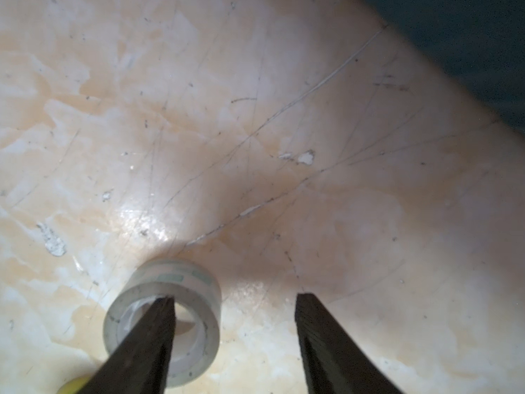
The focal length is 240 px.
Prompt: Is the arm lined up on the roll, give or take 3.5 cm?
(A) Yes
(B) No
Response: A

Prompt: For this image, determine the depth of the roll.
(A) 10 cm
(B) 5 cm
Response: A

